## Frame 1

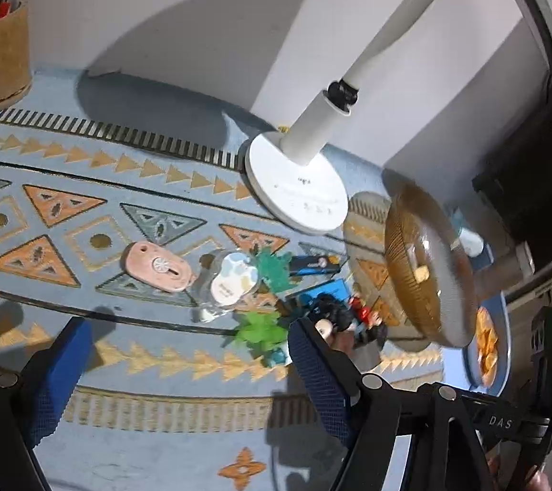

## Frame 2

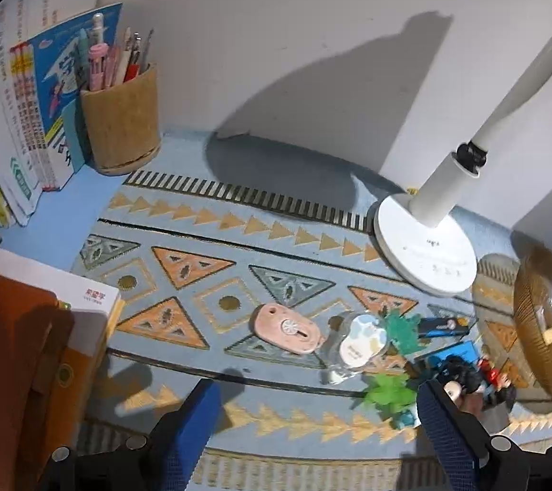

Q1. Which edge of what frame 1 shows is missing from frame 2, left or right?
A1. right

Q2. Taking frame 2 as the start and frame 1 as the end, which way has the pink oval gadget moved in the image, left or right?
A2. left

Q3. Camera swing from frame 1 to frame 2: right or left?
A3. left

